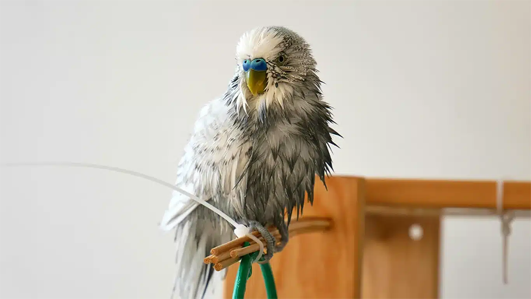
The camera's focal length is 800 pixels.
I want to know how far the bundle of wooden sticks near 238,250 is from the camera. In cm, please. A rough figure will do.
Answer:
35 cm
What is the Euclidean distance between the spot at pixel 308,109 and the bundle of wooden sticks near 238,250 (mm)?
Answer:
76 mm
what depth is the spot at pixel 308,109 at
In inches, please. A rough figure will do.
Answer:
15 in
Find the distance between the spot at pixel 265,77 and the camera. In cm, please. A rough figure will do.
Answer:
37 cm
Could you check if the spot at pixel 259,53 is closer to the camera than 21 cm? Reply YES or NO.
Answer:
NO
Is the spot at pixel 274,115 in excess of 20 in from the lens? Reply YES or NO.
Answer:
NO
